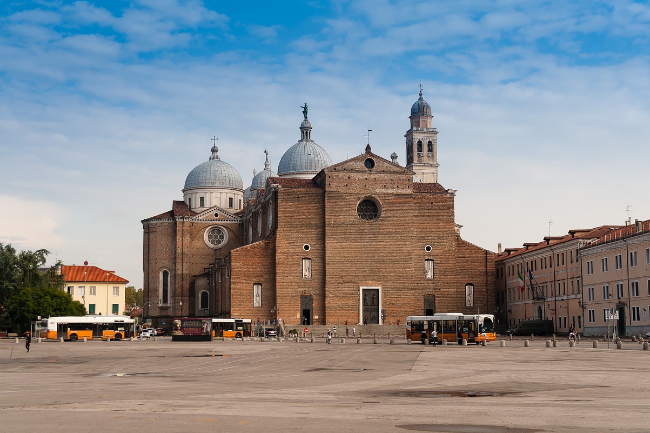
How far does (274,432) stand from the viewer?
37.7ft

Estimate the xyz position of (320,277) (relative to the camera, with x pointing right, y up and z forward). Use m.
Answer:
(-0.46, -5.75, 73.47)

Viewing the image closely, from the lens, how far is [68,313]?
237 feet

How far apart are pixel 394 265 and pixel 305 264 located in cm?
855

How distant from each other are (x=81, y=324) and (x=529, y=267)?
133ft

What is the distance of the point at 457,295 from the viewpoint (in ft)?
247

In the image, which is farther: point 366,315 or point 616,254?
point 366,315

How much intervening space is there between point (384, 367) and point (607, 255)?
3596cm

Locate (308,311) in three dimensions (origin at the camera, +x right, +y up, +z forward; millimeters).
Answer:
(-1515, -8846, 73048)

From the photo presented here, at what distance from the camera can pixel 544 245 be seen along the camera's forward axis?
70861 mm

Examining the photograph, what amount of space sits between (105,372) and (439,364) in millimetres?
11880

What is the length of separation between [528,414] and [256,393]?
657 centimetres

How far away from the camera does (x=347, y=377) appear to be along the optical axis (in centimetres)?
2303

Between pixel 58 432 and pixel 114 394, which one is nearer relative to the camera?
pixel 58 432

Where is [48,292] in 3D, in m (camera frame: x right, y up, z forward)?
(-25.03, -6.85, 70.77)

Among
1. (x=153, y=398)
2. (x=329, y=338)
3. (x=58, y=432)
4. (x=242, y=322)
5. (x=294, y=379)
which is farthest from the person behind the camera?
(x=242, y=322)

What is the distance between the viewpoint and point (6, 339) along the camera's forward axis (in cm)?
6680

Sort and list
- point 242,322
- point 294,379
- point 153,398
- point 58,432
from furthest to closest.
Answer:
1. point 242,322
2. point 294,379
3. point 153,398
4. point 58,432

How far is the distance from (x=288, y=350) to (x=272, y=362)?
1249 centimetres

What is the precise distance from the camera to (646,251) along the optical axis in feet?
173

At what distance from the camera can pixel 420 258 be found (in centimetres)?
7485

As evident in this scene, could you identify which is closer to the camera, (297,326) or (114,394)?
(114,394)

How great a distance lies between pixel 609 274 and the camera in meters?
57.9
